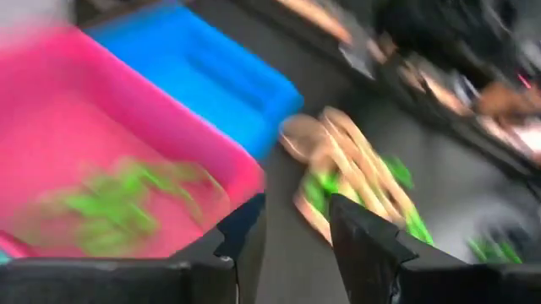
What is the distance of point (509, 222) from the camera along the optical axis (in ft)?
1.385

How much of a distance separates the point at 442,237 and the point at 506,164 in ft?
0.987

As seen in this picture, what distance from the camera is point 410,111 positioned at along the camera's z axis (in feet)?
1.580

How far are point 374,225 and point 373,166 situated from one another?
0.283m

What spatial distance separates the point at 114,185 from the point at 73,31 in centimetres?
11.6

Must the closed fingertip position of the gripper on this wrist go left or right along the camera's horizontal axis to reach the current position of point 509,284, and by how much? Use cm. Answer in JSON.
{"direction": "right", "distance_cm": 2.0}

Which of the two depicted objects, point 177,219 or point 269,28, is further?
point 269,28

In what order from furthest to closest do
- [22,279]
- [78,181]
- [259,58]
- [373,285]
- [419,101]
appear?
1. [419,101]
2. [259,58]
3. [78,181]
4. [373,285]
5. [22,279]

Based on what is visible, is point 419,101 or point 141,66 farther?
point 419,101

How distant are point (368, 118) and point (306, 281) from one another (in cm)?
27.0

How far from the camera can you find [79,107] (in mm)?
234

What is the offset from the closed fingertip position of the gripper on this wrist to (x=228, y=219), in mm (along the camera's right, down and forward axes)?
(-22, -1, -33)

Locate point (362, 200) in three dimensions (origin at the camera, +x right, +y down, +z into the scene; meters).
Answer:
(0.101, 0.052, 0.308)

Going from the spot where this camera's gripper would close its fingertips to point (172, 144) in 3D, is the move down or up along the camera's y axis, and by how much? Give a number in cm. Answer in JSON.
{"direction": "up", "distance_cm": 2.7}

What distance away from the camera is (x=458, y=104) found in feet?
1.699

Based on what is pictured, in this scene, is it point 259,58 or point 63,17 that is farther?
point 259,58

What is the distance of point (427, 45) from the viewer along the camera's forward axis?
1.319 ft

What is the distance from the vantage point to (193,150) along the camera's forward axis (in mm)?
223

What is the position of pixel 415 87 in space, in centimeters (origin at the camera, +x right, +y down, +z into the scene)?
(26.3, -12.4, 50.1)

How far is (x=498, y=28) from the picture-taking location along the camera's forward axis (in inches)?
9.76

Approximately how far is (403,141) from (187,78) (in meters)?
0.327

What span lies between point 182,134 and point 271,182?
0.104 meters

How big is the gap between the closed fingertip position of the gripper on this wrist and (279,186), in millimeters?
172

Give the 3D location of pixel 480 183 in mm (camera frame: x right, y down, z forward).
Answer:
(345, 48, 450)

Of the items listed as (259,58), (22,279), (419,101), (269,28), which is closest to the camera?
(22,279)

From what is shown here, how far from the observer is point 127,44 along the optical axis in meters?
0.240

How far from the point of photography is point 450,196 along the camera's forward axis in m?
0.395
